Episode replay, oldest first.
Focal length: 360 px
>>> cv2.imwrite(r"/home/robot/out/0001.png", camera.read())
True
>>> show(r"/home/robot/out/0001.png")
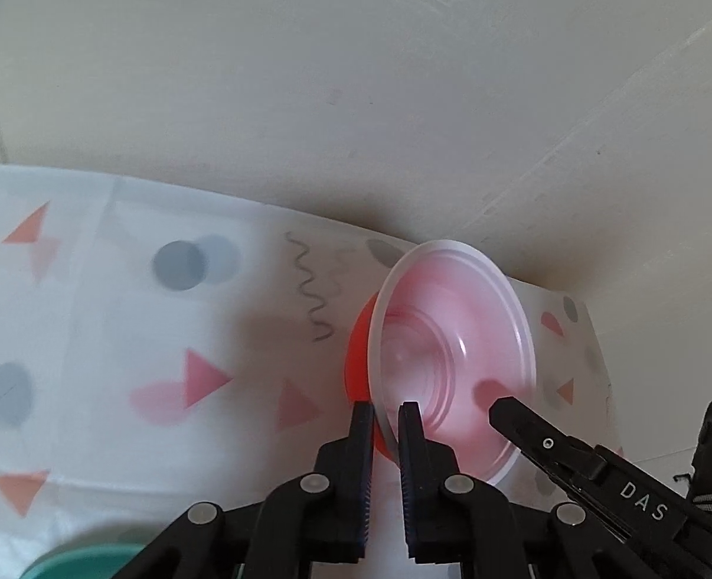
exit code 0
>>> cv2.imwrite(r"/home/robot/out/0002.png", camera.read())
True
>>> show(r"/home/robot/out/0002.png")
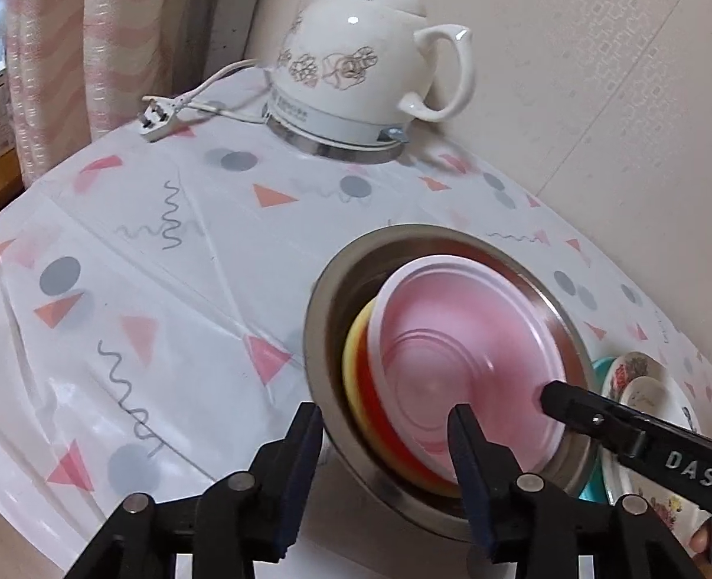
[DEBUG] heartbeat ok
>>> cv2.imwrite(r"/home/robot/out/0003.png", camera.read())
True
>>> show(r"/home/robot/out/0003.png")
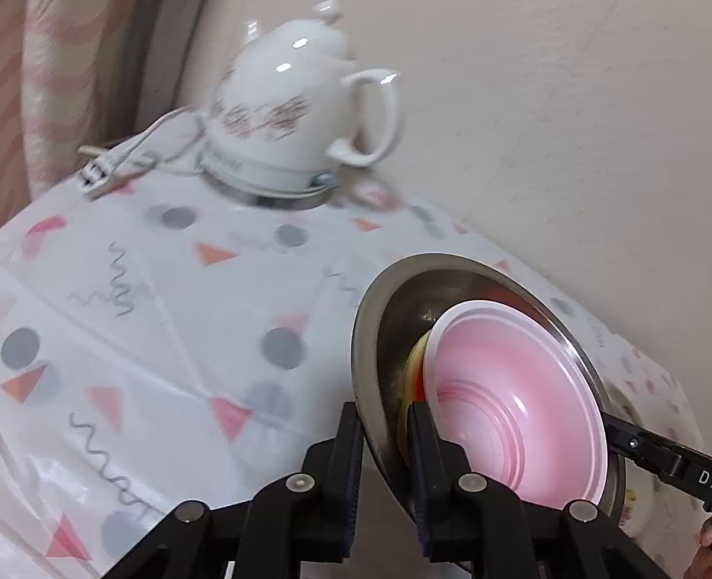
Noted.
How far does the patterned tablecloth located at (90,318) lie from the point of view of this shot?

around 18.8 centimeters

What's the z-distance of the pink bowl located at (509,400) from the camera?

around 17.8 centimeters

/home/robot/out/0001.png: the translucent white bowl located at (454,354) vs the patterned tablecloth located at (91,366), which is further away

the translucent white bowl

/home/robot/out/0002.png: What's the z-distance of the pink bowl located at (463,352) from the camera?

around 20.2 centimeters

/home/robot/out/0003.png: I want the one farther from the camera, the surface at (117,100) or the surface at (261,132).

the surface at (117,100)

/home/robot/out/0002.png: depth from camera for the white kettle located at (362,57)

around 24.9 centimeters

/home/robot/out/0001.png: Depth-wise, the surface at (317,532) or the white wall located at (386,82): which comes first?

the surface at (317,532)

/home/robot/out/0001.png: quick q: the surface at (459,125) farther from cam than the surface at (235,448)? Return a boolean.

true

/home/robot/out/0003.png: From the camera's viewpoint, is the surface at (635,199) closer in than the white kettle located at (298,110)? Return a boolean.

false

